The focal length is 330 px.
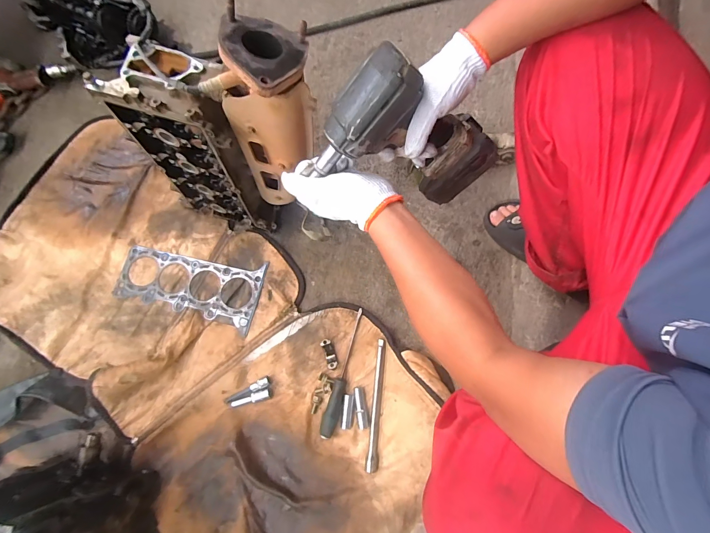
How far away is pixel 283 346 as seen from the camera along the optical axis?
2.293 feet

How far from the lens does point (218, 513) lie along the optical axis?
0.619 meters

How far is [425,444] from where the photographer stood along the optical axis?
2.081ft

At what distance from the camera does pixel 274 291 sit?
2.391ft

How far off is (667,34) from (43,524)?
97.1 centimetres

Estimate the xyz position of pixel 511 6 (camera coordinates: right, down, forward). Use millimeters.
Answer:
(155, -257, 325)

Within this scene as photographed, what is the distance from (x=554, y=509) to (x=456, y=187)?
0.416 metres

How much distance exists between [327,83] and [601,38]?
2.243ft

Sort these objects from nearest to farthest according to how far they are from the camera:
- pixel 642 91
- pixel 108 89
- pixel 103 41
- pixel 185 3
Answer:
pixel 642 91 → pixel 108 89 → pixel 103 41 → pixel 185 3

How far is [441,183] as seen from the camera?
0.506 metres

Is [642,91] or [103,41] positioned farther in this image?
[103,41]

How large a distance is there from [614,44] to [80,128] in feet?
3.649

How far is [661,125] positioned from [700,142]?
0.053 metres

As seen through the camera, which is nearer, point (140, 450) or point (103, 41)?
point (140, 450)

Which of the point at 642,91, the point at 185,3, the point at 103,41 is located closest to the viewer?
the point at 642,91

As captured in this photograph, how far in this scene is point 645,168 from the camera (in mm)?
363

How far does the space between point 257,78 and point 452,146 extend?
0.867 ft

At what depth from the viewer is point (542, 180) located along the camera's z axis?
1.549 ft

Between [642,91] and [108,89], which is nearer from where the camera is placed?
[642,91]

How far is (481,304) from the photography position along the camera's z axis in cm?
35.9

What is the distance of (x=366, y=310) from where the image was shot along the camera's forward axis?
72.2 centimetres

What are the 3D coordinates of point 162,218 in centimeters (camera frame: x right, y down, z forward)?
(-45.1, -11.4, 77.4)

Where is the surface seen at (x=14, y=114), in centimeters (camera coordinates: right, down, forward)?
(-91.1, -40.6, 88.1)
